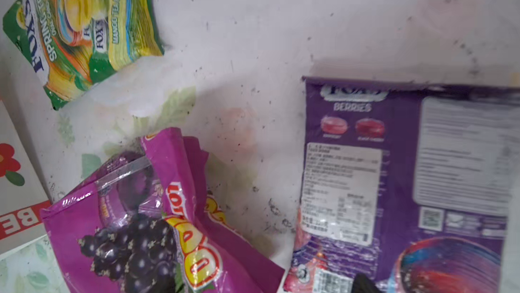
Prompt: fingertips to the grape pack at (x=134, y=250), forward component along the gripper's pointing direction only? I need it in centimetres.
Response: Close to 5.6 centimetres.

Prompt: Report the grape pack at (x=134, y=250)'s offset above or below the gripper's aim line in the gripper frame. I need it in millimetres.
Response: It's 41 millimetres down in the gripper's frame.

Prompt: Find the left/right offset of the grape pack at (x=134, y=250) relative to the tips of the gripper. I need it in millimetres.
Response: About 85 millimetres left, I think.

